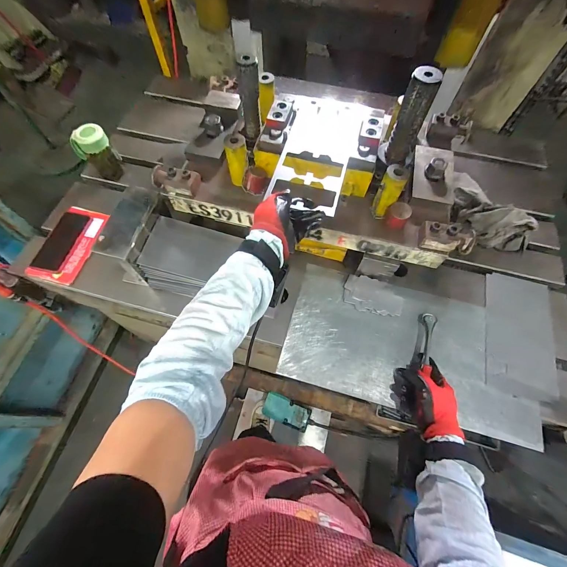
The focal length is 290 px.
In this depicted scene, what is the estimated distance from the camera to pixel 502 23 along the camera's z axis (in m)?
0.693

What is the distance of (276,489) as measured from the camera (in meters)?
0.407

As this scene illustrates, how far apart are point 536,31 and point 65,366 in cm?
197.7

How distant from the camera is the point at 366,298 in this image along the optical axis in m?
0.633

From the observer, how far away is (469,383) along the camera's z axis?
0.573 meters

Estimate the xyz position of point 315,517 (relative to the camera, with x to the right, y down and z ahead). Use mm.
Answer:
(37, 266, 326)

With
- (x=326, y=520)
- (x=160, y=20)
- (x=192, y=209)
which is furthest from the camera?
(x=160, y=20)

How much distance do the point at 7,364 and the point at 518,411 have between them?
148.4 cm

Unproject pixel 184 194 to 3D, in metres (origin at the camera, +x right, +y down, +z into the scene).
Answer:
(-0.206, -0.185, 0.601)

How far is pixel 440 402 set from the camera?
1.546 ft

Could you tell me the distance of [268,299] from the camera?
0.386 meters

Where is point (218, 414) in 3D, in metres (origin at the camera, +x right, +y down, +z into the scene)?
(-0.070, 0.142, 0.311)

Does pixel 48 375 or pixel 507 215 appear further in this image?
pixel 48 375

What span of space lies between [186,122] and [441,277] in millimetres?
961

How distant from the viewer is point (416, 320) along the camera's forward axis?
0.617 meters

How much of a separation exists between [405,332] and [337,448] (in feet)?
3.062

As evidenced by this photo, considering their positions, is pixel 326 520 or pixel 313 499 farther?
pixel 313 499

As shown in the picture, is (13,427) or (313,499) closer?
(313,499)

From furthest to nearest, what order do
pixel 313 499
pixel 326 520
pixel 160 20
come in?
pixel 160 20, pixel 313 499, pixel 326 520

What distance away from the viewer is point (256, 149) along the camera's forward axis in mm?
576

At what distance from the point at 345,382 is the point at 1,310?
1.188 metres

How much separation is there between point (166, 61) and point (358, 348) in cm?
125.1

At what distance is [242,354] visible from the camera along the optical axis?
3.598 ft
